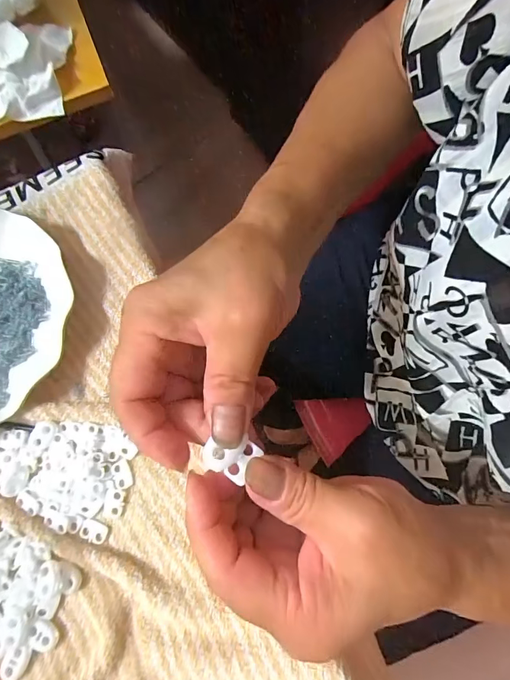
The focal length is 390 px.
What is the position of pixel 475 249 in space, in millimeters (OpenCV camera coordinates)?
(103, -42, 180)

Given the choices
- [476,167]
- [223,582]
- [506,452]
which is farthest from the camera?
[506,452]

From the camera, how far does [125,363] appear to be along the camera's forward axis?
0.16m

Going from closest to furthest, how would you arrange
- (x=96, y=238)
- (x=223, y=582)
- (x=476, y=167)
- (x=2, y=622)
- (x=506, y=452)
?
1. (x=223, y=582)
2. (x=476, y=167)
3. (x=506, y=452)
4. (x=2, y=622)
5. (x=96, y=238)

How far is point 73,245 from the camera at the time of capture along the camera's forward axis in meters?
0.32

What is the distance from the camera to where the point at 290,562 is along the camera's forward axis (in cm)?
16.6

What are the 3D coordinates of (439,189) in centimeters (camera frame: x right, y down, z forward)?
(9.6, -7.9, 20.0)

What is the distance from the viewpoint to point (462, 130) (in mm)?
179

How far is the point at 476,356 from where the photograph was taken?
21.1cm

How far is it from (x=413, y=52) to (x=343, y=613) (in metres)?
0.28

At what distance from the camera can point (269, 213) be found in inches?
7.26

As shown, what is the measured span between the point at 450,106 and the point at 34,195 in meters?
0.33

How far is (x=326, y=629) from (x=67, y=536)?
196 mm

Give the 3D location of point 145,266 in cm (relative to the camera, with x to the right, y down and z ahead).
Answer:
(-9.1, -6.1, 31.6)

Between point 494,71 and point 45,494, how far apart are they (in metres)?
0.36

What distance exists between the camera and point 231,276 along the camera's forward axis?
156 millimetres

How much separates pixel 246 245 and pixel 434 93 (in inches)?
6.13

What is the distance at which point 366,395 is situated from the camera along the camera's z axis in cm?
34.8

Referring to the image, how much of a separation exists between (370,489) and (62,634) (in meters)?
0.23

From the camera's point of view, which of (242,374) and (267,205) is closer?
(242,374)

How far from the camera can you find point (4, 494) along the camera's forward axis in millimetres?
272

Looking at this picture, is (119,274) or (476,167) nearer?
(476,167)

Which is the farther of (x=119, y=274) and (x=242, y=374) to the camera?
(x=119, y=274)
